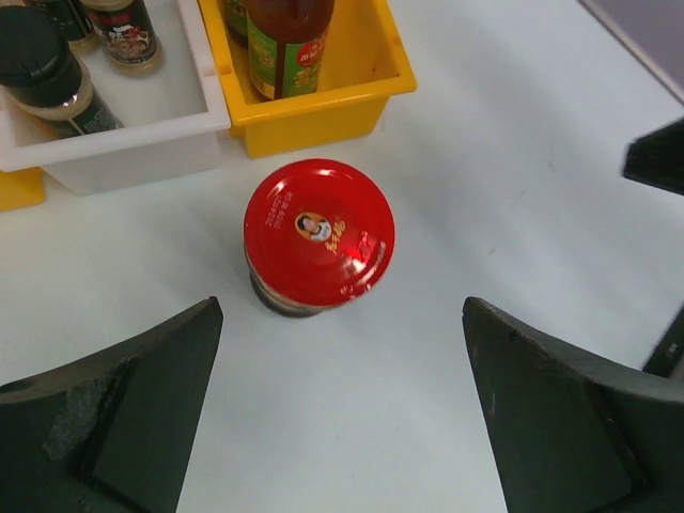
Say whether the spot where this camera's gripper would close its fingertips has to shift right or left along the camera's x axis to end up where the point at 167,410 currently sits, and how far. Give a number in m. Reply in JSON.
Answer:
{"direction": "left", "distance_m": 0.044}

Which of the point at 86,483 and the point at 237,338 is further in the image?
the point at 237,338

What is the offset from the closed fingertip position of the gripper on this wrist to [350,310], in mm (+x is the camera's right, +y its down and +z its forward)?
(5, 20, 161)

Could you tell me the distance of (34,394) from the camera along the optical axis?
2.75 inches

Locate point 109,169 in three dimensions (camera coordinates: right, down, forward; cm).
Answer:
(-14.9, -5.7, 26.2)

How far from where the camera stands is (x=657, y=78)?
419 mm

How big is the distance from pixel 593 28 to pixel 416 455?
1.426 ft

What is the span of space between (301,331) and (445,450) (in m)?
0.14

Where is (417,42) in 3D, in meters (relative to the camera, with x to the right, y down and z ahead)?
(0.063, -0.192, 0.367)

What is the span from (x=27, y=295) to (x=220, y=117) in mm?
176

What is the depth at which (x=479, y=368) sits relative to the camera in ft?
0.43

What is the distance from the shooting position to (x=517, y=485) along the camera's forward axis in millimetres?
104

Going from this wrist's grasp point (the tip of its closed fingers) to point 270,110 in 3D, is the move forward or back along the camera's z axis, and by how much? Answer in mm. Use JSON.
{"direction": "forward", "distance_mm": 95}

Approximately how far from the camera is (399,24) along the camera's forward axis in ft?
1.20

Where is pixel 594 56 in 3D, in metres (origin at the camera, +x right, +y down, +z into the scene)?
(0.244, -0.200, 0.405)

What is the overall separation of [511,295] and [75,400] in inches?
12.73

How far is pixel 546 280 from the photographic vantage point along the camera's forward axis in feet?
1.14

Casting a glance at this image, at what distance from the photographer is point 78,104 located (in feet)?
0.75

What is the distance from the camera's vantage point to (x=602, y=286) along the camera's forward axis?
358 mm

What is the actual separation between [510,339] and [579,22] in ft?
1.44

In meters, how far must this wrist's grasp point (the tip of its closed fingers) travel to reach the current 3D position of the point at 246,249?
0.05

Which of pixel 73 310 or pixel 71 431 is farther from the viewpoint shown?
pixel 73 310

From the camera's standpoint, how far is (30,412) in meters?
0.06

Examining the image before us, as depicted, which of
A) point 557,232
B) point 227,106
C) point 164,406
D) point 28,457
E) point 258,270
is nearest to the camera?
point 28,457

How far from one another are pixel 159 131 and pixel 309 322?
0.516ft

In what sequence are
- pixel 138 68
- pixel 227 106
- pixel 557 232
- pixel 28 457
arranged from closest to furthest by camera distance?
1. pixel 28 457
2. pixel 227 106
3. pixel 138 68
4. pixel 557 232

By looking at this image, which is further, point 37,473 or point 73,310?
point 73,310
